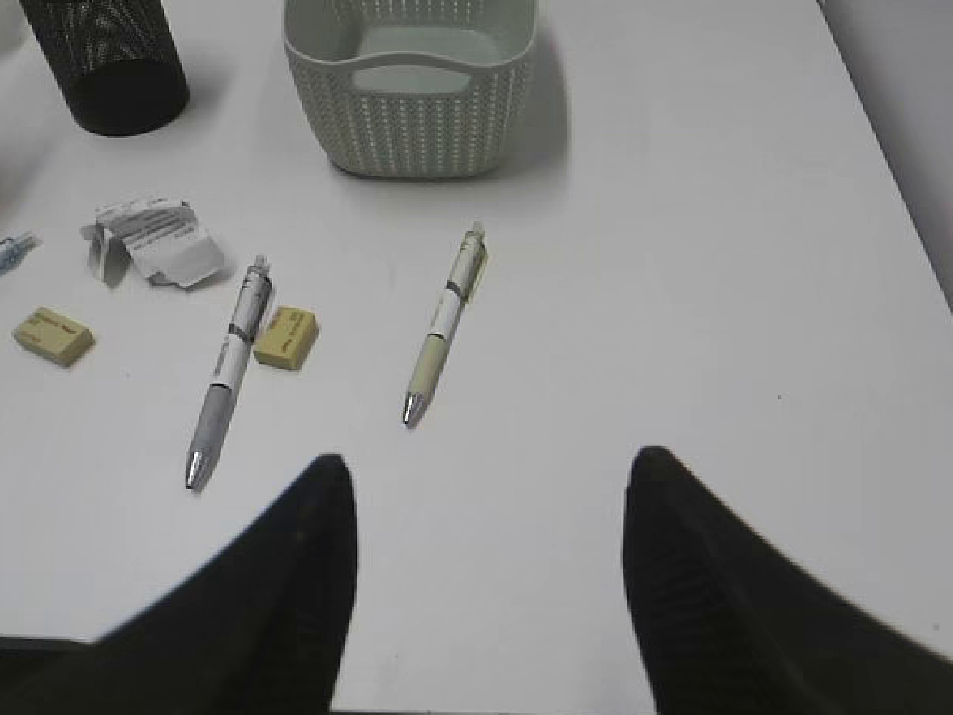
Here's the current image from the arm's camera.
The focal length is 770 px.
- In the camera's view, which way, right or left, should the eraser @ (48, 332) be pushed to move it away from the gripper?
A) right B) left
- B
- If we cropped this photo down to only its right half, would the eraser still be in it?
A) no B) yes
- A
